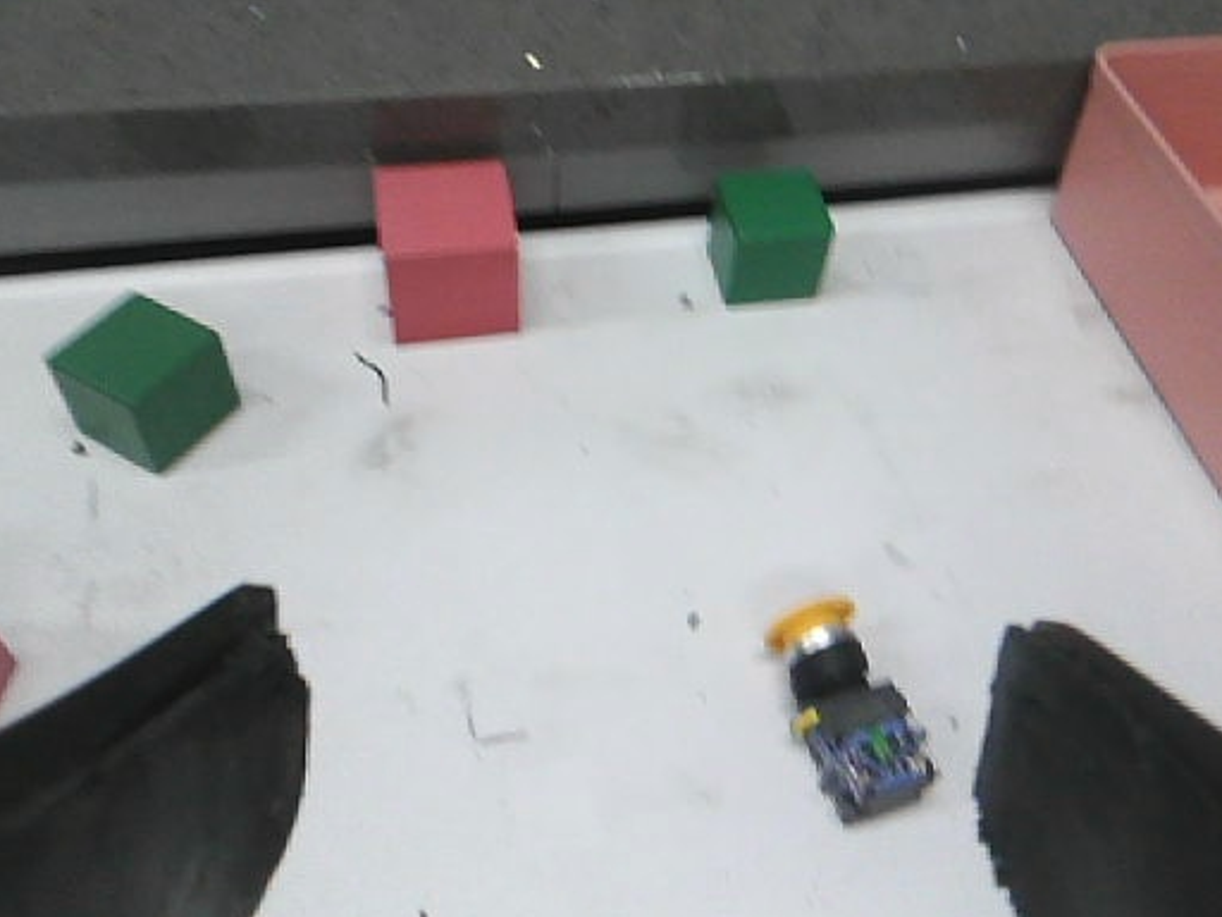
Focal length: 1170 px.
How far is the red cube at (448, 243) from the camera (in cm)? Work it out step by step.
Actual span ≈ 7.8 cm
Endpoints: (441, 163), (456, 334)
Apparent span = √((456 - 441)² + (334 - 163)²) = 172 px
Distance from the camera = focal length · actual span / apparent span = 1170 · 7.8 / 172 = 53.1 cm
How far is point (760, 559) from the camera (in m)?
0.49
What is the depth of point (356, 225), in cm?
58.0
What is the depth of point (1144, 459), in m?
0.54
